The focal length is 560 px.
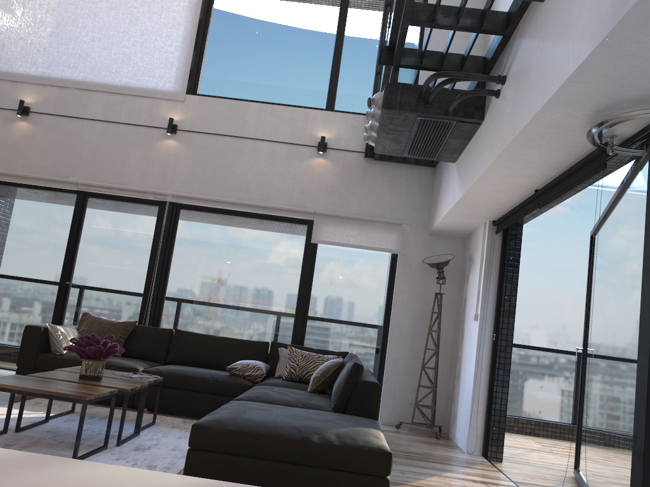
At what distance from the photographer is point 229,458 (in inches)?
107

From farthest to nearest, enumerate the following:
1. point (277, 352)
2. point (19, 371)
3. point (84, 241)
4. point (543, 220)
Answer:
point (543, 220) > point (84, 241) > point (277, 352) > point (19, 371)

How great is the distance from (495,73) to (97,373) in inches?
129

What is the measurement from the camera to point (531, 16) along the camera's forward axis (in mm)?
3052

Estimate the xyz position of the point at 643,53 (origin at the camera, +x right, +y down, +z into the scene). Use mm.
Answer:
(1190, -743, 2104)

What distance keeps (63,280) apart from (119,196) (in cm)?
110

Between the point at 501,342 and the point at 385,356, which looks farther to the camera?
the point at 385,356

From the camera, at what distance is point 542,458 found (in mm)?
5310

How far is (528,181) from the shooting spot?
12.5ft

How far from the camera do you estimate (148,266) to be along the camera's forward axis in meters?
6.19

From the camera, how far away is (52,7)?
6582 mm

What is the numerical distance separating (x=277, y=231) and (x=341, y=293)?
0.99 meters

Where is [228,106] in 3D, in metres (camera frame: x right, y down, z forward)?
(-1.09, -1.64, 6.36)

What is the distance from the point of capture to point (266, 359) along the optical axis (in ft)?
18.0

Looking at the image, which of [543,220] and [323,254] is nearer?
[323,254]

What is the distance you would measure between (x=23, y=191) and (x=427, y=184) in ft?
14.9

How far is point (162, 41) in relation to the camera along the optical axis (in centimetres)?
648

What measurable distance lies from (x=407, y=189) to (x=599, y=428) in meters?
3.23

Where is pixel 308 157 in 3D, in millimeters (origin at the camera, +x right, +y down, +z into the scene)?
(-180, -1052, 6254)

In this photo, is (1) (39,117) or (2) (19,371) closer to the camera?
(2) (19,371)

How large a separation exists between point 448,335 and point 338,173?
212cm

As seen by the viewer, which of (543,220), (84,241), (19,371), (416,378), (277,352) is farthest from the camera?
(543,220)

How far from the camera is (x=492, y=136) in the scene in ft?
11.8
